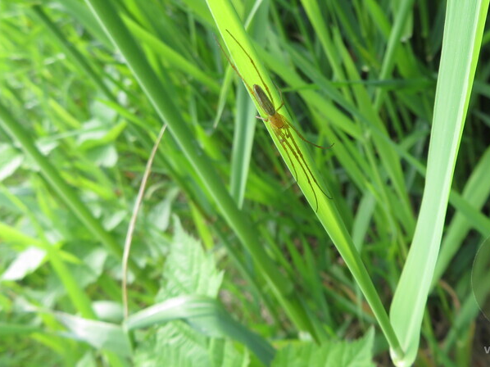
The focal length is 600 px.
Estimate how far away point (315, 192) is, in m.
0.058
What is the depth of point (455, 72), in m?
0.056
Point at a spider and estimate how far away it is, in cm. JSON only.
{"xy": [278, 121], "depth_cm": 6.4}
